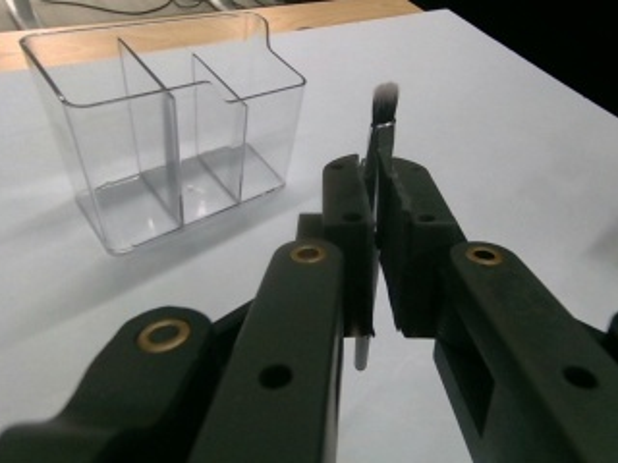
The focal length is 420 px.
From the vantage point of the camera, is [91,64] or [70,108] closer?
[70,108]

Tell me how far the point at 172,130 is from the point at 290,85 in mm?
84

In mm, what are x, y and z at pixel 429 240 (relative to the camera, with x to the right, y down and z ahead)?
(25, 2, 85)

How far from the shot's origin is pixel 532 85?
0.51 metres

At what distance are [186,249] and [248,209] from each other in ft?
0.17

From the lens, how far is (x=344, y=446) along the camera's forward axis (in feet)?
0.67

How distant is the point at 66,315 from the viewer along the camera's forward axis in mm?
225

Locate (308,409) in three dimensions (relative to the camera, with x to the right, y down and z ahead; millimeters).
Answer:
(0, 21, 49)

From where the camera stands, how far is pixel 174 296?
0.795 ft

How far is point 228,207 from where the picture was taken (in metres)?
0.29

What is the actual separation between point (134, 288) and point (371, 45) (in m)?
0.40

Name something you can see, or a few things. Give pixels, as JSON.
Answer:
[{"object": "brush", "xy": [383, 101]}]

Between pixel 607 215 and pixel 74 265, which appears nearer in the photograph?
pixel 74 265

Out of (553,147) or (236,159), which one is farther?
(553,147)

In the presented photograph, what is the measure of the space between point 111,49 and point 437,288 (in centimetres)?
21.9

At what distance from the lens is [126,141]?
0.658ft

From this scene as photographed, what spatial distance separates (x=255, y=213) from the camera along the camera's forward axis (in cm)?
29.3

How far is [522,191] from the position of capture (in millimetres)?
365
